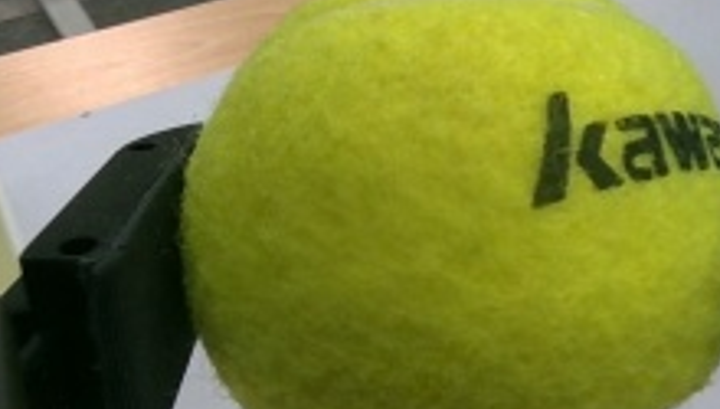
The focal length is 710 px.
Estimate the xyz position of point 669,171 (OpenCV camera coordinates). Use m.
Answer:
(0.032, -0.003, 0.071)

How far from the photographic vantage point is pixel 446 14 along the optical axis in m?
0.07

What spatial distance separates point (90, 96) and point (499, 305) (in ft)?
1.32

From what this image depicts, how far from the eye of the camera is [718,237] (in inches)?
2.90

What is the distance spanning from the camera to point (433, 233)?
0.07 meters

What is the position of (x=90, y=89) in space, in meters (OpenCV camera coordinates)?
(-0.157, -0.066, 0.427)

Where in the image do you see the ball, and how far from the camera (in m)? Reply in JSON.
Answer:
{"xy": [463, 227], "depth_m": 0.067}

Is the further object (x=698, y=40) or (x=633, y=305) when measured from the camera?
(x=698, y=40)

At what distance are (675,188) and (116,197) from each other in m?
0.06

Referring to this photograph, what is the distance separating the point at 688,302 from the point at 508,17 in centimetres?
3.5

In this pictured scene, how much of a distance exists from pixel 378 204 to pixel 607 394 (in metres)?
0.03

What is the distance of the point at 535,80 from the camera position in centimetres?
6.9

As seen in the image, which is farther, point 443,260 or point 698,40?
point 698,40

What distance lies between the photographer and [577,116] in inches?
2.72

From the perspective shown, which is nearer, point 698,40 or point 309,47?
point 309,47

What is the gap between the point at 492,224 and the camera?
67 millimetres

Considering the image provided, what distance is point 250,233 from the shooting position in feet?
0.25

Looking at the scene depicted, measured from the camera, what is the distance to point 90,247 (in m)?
0.08
